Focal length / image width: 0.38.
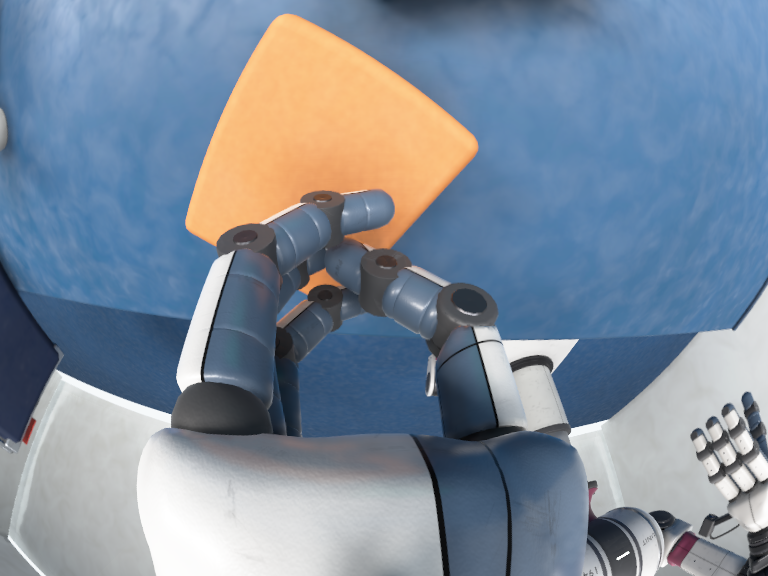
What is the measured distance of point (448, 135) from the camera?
121 mm

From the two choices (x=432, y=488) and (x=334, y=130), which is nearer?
(x=432, y=488)

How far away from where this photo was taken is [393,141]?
0.404 feet

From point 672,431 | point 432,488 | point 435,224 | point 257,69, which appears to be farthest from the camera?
point 672,431

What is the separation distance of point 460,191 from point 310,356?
1.541 m

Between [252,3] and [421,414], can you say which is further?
[421,414]

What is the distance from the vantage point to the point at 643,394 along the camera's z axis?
2361 millimetres

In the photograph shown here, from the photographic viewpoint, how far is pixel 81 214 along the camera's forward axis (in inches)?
8.51

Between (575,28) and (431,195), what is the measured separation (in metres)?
0.200

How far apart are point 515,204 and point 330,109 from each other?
0.189 m

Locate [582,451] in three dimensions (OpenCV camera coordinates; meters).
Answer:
(2.696, 2.221, 2.886)

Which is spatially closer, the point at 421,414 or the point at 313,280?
the point at 313,280

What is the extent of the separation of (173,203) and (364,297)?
24.5 centimetres

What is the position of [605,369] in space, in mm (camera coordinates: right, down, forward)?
(1854, 682, 1888)

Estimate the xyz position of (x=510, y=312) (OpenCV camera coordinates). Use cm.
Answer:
(15.2, 2.9, 32.7)

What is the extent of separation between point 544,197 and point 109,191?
447 millimetres

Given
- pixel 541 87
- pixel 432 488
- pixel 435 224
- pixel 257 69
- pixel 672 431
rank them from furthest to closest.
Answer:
pixel 672 431 > pixel 435 224 > pixel 541 87 > pixel 257 69 > pixel 432 488

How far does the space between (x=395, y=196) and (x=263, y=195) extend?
0.069m

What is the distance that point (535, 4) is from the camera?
4.75 inches

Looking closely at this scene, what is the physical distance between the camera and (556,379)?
190.1 cm

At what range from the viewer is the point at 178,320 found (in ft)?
4.695

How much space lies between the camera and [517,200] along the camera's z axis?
234 mm

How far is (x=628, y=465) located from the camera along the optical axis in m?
2.256
